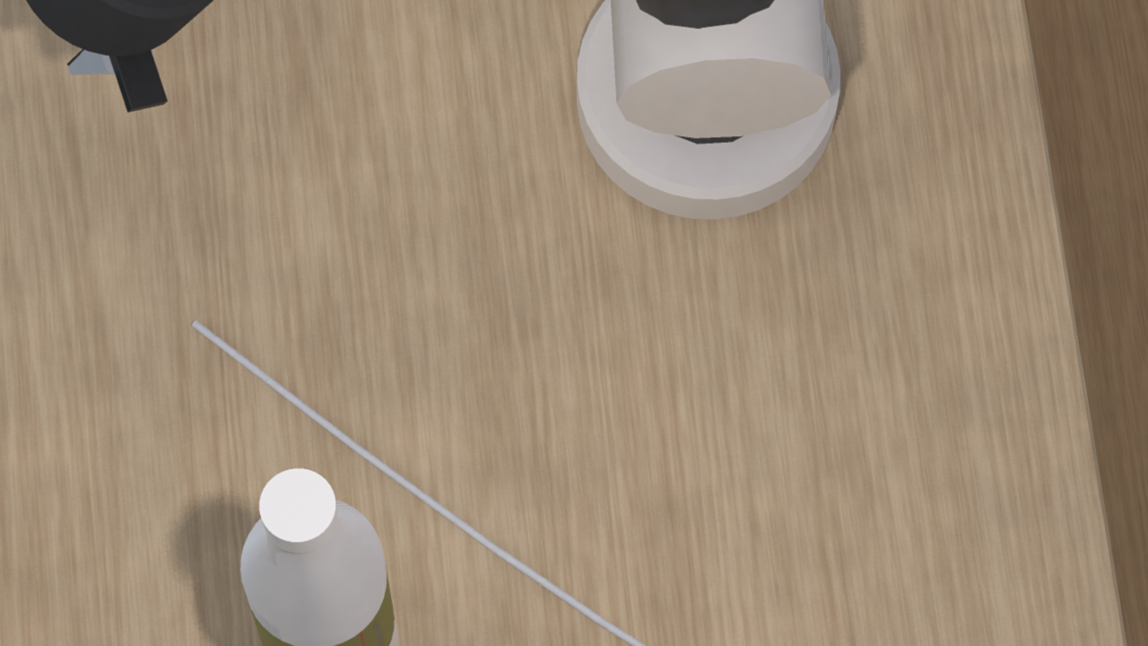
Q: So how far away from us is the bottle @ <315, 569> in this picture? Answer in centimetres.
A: 153 cm.
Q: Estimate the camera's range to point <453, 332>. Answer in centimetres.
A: 176 cm.
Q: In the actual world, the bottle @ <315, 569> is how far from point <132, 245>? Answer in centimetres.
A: 30 cm.
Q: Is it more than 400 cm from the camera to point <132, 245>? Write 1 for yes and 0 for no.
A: 0
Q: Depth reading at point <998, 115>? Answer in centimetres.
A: 180 cm.
